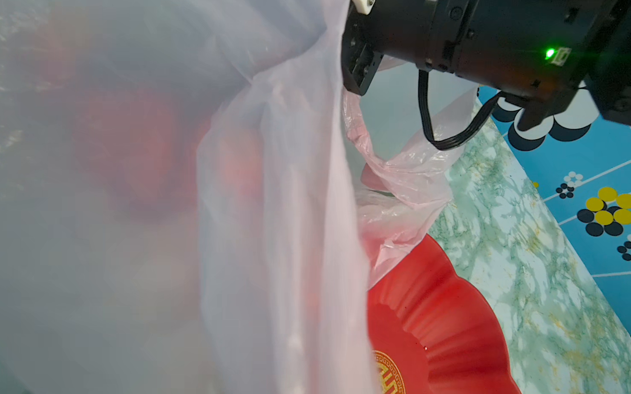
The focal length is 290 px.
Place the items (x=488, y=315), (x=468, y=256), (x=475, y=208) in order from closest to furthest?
(x=488, y=315) → (x=468, y=256) → (x=475, y=208)

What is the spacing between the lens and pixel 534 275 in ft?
1.499

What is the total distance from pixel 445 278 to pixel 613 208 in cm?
54.7

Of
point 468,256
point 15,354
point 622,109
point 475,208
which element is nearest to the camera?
point 622,109

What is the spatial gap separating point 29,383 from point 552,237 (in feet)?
2.368

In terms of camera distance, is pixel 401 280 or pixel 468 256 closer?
pixel 401 280

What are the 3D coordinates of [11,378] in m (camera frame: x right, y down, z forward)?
(-0.155, 0.085, 0.159)

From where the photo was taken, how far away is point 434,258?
28.8cm

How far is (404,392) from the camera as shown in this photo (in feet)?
0.861

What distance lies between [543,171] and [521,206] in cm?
18.1

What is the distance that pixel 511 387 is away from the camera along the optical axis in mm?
261

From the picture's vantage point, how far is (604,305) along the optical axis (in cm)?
53.5

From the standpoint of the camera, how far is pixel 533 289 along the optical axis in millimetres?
439

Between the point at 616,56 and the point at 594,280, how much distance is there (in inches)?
28.06

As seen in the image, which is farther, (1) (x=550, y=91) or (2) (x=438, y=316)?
(2) (x=438, y=316)

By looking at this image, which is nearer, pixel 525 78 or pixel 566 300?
pixel 525 78

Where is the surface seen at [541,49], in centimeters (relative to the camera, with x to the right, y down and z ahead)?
(10.0, -6.1, 11.8)

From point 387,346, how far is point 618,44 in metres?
0.255

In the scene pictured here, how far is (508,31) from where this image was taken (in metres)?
0.122

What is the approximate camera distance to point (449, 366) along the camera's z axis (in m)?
0.285

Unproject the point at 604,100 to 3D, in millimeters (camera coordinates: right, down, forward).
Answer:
(124, -39, 116)

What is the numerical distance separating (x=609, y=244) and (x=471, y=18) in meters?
0.714

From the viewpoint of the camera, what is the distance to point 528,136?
65.4 centimetres
